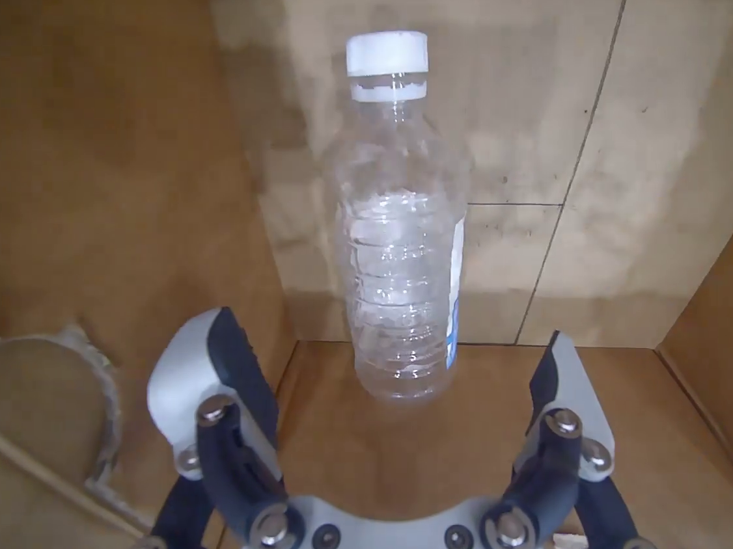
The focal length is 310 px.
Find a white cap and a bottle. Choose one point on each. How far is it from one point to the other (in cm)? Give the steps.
White cap: pixel (385, 53), depth ≈ 10.3 cm
Bottle: pixel (399, 187), depth ≈ 12.4 cm
Gap in the image plane ≈ 3.8 cm
Depth gap = 12.4 - 10.3 = 2.1 cm
Total distance = √(gap in the image plane² + depth gap²) = √(3.8² + 2.1²) = 4.3 cm
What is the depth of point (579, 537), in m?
0.14
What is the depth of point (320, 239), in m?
0.20
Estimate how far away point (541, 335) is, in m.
0.24
